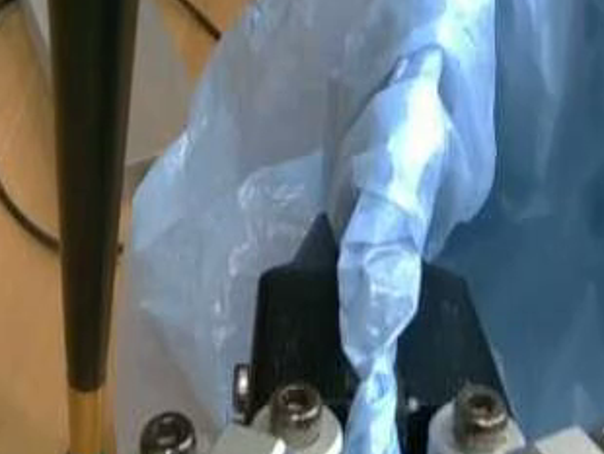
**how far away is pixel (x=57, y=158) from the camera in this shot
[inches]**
13.3 inches

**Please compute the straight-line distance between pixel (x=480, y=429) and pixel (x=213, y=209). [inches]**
3.1 inches

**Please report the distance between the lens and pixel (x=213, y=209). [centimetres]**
14.5 centimetres

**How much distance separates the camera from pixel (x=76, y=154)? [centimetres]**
33.2 centimetres

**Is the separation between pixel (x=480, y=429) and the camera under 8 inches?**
yes

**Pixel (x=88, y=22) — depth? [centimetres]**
29.1 centimetres

